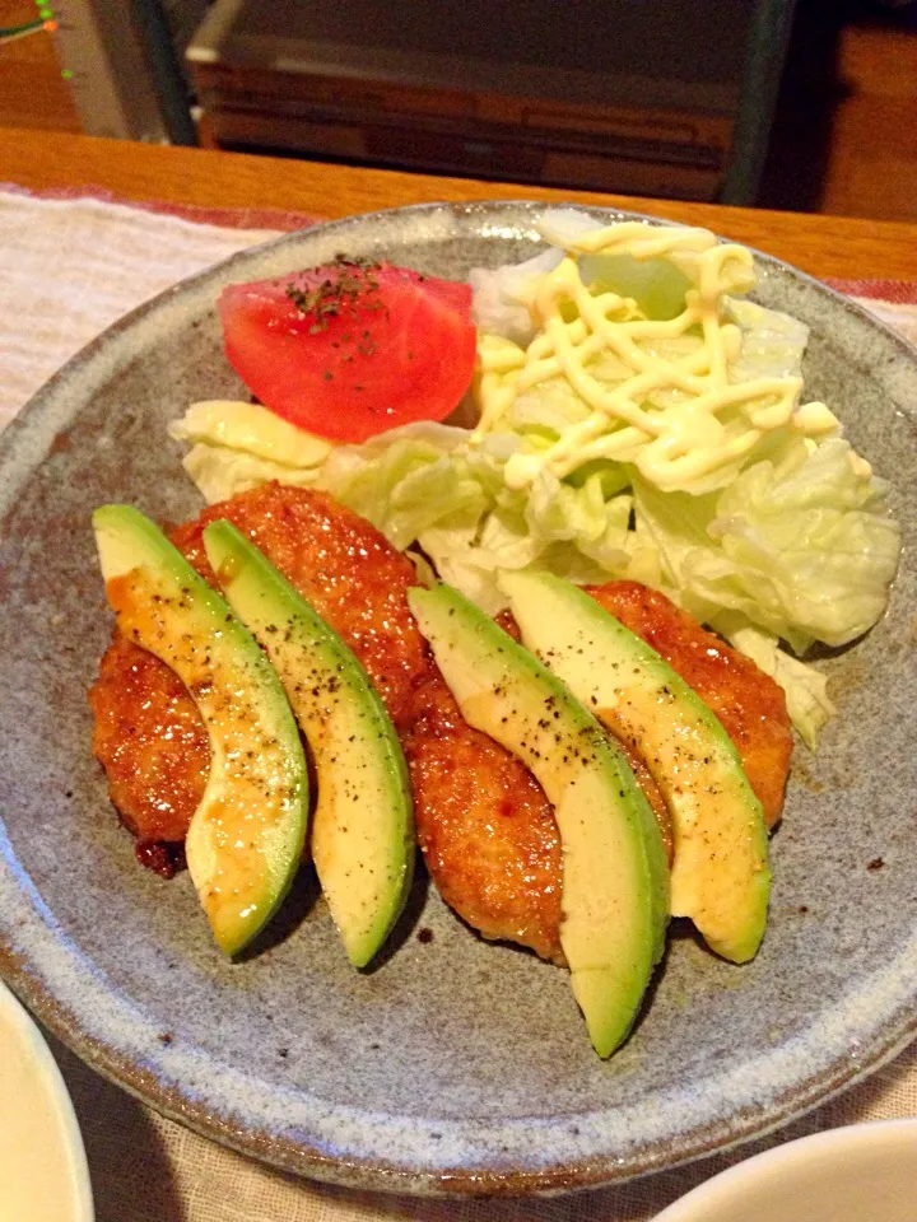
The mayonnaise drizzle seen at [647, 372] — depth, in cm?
Approx. 36 centimeters
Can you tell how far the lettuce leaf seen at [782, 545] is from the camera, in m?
Approx. 0.35 meters
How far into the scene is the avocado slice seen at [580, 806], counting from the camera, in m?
Approx. 0.30 meters
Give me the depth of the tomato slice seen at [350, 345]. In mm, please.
Approx. 363 millimeters
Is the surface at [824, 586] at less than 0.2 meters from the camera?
No
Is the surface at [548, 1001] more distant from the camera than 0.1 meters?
Yes
